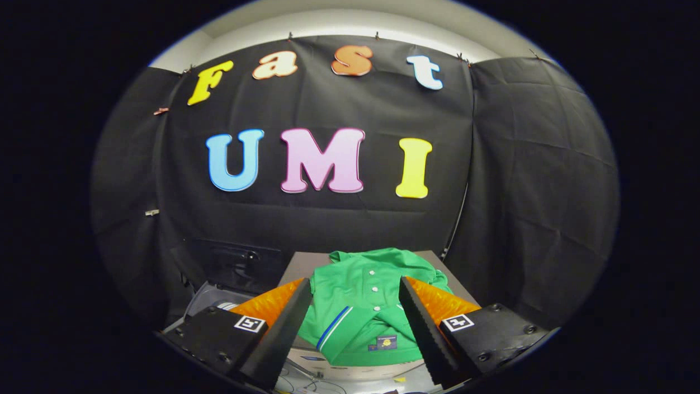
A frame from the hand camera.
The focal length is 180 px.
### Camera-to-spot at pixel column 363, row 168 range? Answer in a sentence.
The spot at pixel column 363, row 168 appears at a camera distance of 29.9 inches.

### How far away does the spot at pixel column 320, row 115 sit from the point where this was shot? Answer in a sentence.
Along the camera's viewing axis, the spot at pixel column 320, row 115 is 27.6 inches out.

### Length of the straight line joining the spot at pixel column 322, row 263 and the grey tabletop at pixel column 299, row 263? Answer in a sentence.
The spot at pixel column 322, row 263 and the grey tabletop at pixel column 299, row 263 are 2.1 inches apart.

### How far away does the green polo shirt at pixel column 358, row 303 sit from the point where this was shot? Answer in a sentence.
The range from the camera to the green polo shirt at pixel column 358, row 303 is 9.7 inches.

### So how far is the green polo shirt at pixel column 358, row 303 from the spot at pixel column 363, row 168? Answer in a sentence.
From the green polo shirt at pixel column 358, row 303 to the spot at pixel column 363, row 168 it is 24.0 inches.

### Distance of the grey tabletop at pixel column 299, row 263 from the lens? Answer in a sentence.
The grey tabletop at pixel column 299, row 263 is at a depth of 15.4 inches.

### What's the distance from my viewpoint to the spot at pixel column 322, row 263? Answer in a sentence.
The camera is separated from the spot at pixel column 322, row 263 by 15.6 inches.

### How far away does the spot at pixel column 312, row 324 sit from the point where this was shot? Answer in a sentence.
The camera depth at the spot at pixel column 312, row 324 is 7.8 inches.

